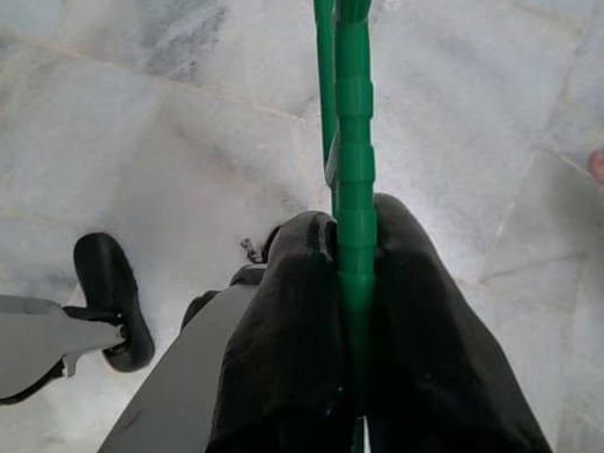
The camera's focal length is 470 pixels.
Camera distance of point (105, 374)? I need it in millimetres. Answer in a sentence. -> The distance from the camera to point (105, 374) is 653mm.
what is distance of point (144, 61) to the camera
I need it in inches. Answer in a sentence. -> The range from the camera to point (144, 61) is 24.8in.
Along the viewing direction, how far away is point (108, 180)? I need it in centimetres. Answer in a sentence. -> The z-distance from the camera to point (108, 180) is 63.8cm.
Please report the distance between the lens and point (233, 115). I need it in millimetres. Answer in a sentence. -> From where the picture was taken, point (233, 115) is about 639mm away.
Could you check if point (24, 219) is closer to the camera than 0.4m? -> No.
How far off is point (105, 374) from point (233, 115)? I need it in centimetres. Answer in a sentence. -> Between point (233, 115) and point (105, 374), the distance is 40.6cm.
